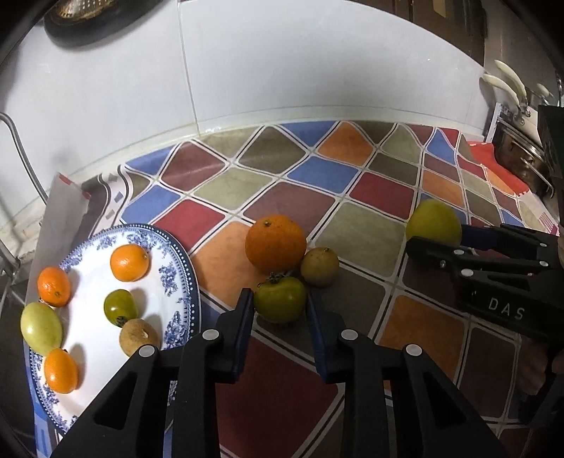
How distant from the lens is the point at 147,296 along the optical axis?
0.463 ft

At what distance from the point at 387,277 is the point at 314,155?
0.654 feet

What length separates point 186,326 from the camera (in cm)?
11.8

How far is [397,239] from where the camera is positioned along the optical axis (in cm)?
17.4

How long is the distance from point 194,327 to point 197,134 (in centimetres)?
25.1

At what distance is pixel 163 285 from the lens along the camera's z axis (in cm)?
14.4

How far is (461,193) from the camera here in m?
0.225

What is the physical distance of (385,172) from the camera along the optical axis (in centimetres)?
25.3

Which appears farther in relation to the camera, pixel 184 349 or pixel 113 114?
pixel 113 114

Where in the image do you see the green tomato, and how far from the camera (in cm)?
[279,298], 11.2 cm

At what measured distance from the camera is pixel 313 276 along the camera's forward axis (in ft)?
0.447

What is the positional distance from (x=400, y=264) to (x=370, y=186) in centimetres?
10.9

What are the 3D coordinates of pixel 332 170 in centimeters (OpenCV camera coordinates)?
(6.6, -8.5, 25.4)

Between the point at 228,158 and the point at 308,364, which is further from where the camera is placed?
the point at 228,158

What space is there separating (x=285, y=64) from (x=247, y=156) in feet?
0.467

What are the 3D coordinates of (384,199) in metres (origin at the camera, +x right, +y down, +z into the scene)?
(0.113, -0.043, 0.213)

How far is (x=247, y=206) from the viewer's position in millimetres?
212

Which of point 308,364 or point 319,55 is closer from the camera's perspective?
point 308,364
